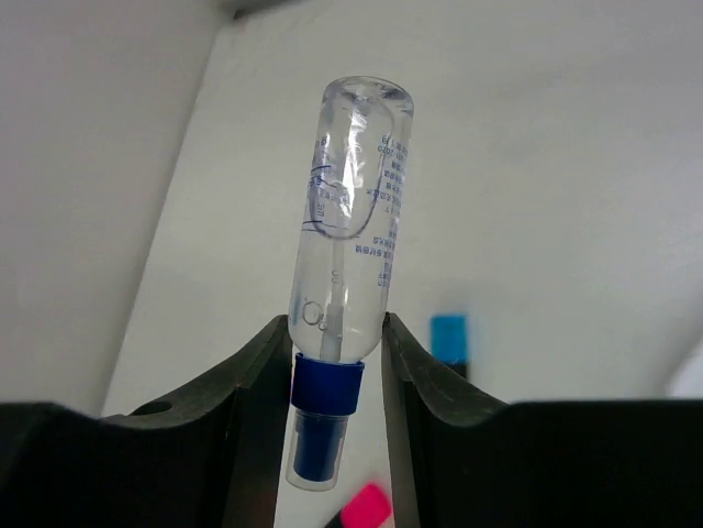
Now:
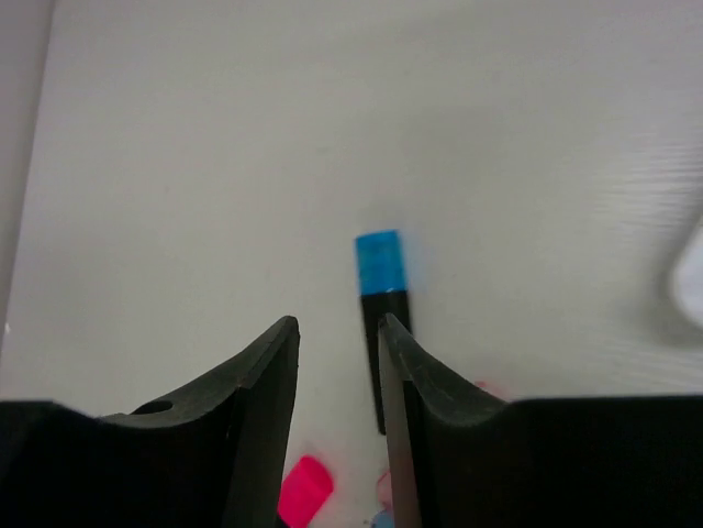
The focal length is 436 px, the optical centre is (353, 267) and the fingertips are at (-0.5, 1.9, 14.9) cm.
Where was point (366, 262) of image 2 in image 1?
[439, 338]
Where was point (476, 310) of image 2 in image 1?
[519, 385]
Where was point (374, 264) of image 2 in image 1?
[444, 340]
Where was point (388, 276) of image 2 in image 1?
[454, 350]
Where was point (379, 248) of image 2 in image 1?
[450, 328]
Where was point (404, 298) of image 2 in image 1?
[464, 366]
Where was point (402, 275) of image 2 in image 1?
[465, 350]
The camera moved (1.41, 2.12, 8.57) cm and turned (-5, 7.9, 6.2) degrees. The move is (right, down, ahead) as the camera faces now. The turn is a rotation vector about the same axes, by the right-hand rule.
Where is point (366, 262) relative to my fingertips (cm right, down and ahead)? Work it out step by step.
Match in image 1: (439, 338)
Lens distortion: small
Corrected for the turn = (439, 338) rotated by (5, -7.9, -6.2) degrees = (382, 292)
Shift in y = 292 − 262 = 30 px
Pixels from centre = 292 − 267 = 25 px
Depth = (focal length × move down − pixels from centre × move ahead) / shift = (436 × 2.12 − 25 × 8.57) / 30 = (924.32 − 214.25) / 30 = 710.07 / 30 = 23.7 cm
Right of the camera = (x − centre x) × depth / focal length = (366 − 353) × 23.7 / 436 = 0.7 cm
Down from the camera = (y − centre y) × depth / focal length = (262 − 267) × 23.7 / 436 = -0.3 cm
Offset = (right, down, depth) − fingertips = (0.7, -0.3, 23.7) − (-0.5, 1.9, 14.9) = (1.2, -2.2, 8.8) cm
If I closed now, would that point be between the fingertips? no
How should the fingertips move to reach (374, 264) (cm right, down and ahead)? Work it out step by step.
Match in image 1: (444, 340)
Lens distortion: small
Corrected for the turn = (444, 340) rotated by (5, -7.9, -6.2) degrees = (387, 294)
Shift in y = 294 − 264 = 30 px
Pixels from centre = 294 − 267 = 27 px
Depth = (focal length × move down − pixels from centre × move ahead) / shift = (436 × 2.12 − 27 × 8.57) / 30 = (924.32 − 231.39) / 30 = 692.93 / 30 = 23.1 cm
Right of the camera = (x − centre x) × depth / focal length = (374 − 353) × 23.1 / 436 = 1.1 cm
Down from the camera = (y − centre y) × depth / focal length = (264 − 267) × 23.1 / 436 = -0.2 cm
Offset = (right, down, depth) − fingertips = (1.1, -0.2, 23.1) − (-0.5, 1.9, 14.9) = (1.6, -2.1, 8.2) cm
If I closed now, would that point be between the fingertips? no
